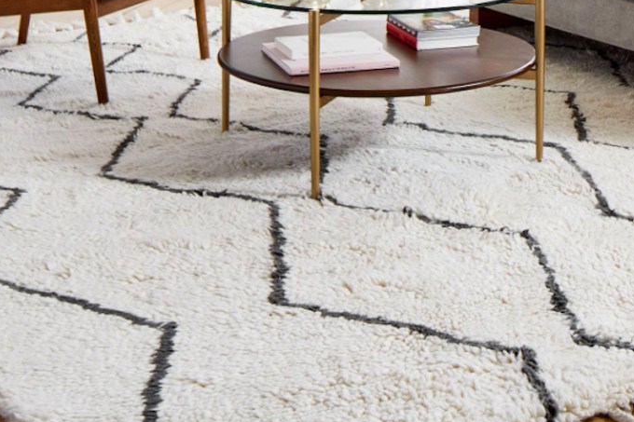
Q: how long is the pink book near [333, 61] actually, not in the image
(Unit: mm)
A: I'd put the pink book near [333, 61] at 300 millimetres.
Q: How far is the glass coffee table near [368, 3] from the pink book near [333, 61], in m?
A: My estimate is 0.157 metres.
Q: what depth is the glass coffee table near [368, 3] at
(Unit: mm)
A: Close to 3344 millimetres.
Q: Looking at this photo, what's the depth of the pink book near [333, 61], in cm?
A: Around 343.1 centimetres.
